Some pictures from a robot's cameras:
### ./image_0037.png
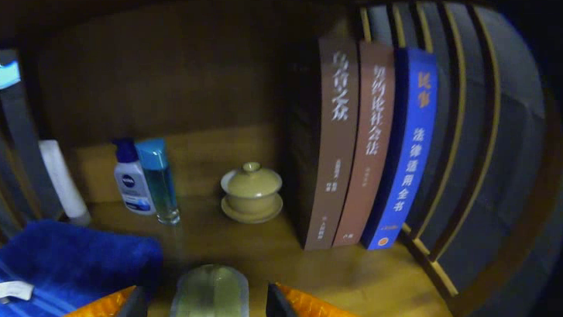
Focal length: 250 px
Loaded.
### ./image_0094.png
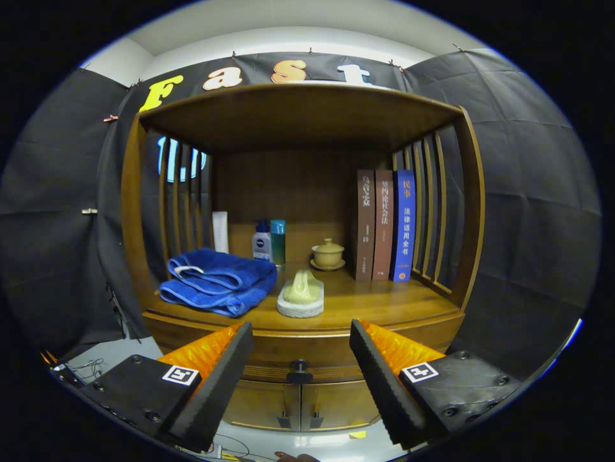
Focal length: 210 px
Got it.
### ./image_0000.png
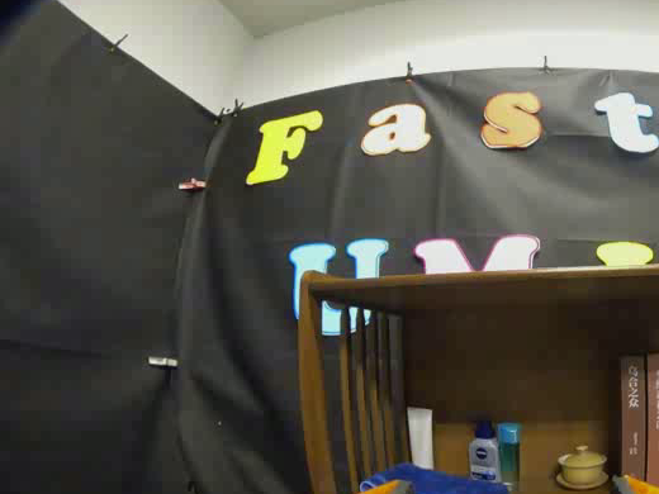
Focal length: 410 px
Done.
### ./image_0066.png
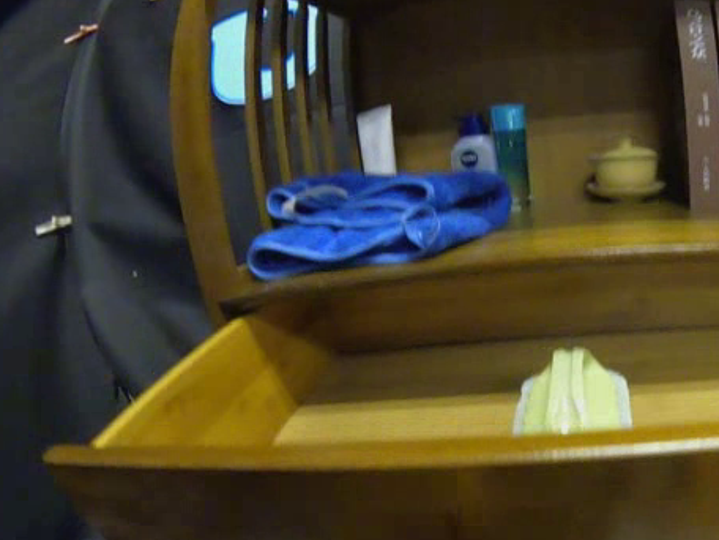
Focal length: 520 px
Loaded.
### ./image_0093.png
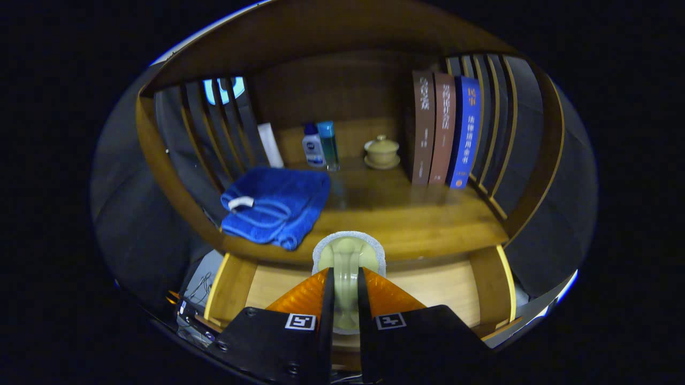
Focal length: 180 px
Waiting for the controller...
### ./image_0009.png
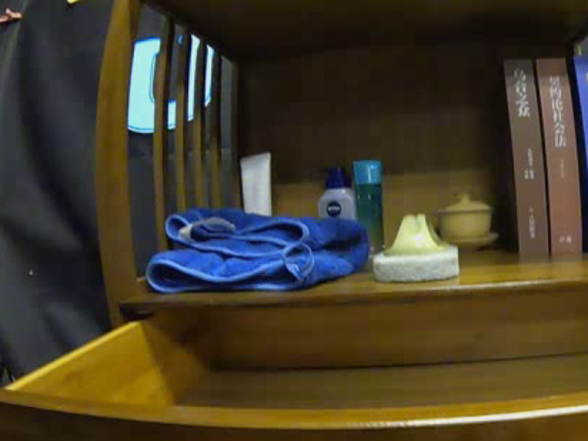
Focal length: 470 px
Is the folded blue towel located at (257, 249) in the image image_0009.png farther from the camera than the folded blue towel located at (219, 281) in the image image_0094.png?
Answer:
Yes.
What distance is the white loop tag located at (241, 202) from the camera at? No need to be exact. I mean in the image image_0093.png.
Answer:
260 millimetres.
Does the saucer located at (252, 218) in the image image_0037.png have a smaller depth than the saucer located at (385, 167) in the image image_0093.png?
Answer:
Yes.
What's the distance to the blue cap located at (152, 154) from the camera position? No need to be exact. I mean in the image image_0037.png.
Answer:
269 millimetres.
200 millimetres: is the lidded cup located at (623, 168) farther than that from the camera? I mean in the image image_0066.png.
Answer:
Yes.
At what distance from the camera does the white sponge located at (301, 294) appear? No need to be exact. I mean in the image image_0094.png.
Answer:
293 millimetres.
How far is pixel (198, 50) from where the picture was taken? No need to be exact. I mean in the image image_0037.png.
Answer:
308 millimetres.
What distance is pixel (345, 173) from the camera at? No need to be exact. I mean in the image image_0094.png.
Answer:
564 millimetres.
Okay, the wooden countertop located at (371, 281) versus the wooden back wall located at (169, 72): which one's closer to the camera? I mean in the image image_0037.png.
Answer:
The wooden countertop.
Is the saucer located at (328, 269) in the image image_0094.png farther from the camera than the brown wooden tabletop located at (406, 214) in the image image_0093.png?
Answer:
Yes.
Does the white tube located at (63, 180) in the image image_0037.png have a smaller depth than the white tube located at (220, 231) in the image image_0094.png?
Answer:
Yes.
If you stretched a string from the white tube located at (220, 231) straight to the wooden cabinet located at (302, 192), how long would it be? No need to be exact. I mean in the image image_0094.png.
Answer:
254 millimetres.
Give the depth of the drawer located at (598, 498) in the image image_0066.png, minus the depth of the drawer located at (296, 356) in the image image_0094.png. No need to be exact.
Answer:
-125 millimetres.
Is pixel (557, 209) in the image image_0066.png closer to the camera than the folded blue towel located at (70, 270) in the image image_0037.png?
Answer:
No.
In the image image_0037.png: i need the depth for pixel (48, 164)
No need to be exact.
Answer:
246 millimetres.
